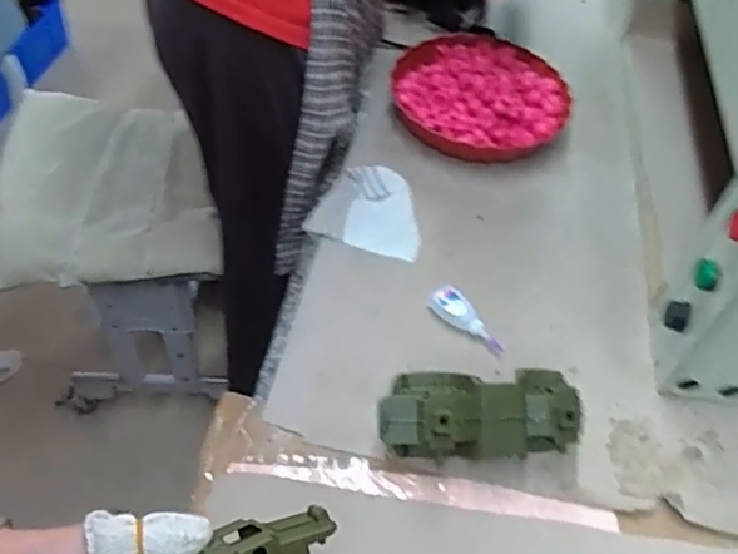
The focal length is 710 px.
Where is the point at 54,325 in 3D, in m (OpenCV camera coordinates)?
(-0.710, 0.109, 1.608)

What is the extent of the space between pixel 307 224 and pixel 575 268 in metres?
0.332

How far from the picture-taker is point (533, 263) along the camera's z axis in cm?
86.6

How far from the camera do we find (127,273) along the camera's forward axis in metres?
1.064

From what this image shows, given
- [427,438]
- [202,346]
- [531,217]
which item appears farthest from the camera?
[202,346]

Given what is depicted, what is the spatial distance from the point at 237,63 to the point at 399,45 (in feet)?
1.038

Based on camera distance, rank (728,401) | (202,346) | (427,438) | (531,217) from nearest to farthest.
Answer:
(427,438) → (728,401) → (531,217) → (202,346)

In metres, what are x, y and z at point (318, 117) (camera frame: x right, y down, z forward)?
(-0.060, -0.190, 0.847)

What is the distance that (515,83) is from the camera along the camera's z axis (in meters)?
0.957

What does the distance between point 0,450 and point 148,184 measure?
2.313 ft

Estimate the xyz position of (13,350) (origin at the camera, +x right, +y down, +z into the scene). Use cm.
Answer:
(-79.2, 16.3, 158.4)

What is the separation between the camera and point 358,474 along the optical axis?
2.143 feet

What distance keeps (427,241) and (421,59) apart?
1.115 ft

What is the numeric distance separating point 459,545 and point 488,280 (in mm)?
319

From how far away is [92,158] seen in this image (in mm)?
1234

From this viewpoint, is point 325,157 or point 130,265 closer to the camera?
point 325,157

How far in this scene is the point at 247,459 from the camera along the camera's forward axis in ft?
2.167

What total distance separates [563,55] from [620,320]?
58.0 centimetres

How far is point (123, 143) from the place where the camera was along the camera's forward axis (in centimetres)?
125.7

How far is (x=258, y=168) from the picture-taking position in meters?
1.107

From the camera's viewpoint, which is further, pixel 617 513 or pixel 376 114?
pixel 376 114

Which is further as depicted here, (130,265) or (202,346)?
(202,346)

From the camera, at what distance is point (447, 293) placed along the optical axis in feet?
2.545
